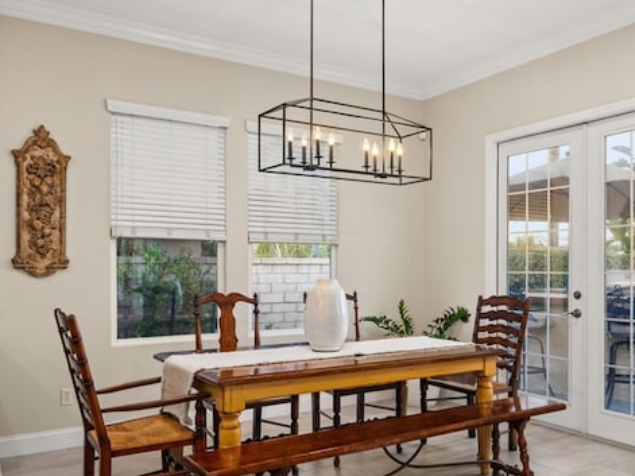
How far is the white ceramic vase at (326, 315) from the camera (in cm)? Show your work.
Edges: (327, 278), (327, 352)
Physical span ~ 39.4 cm
Apparent span = 352 - 278 = 74 px
Focal length ~ 610 px
Distance from the camera = focal length * physical span / apparent span = 610 * 39.4 / 74 = 324.8 cm
